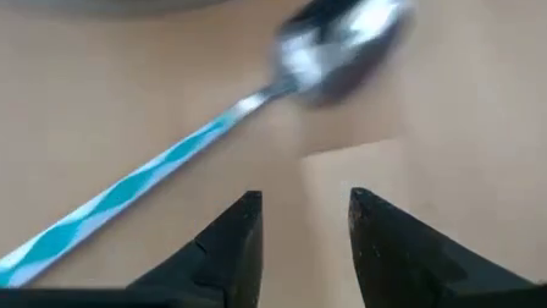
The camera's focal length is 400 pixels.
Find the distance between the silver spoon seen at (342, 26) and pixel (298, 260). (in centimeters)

10.0 centimeters

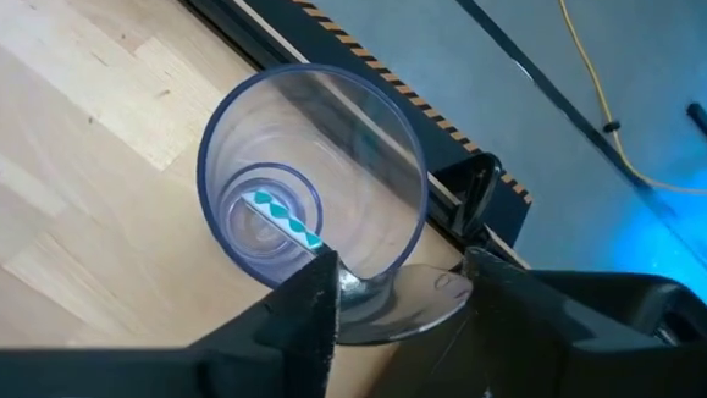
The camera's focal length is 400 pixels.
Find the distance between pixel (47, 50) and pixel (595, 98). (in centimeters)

213.5 centimeters

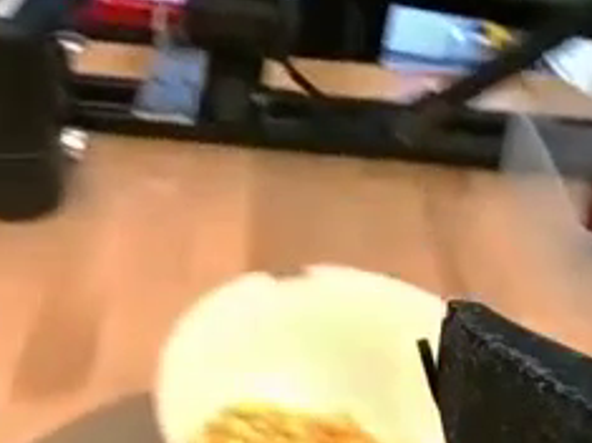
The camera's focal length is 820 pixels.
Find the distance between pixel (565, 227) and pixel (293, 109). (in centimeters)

26.9 centimeters

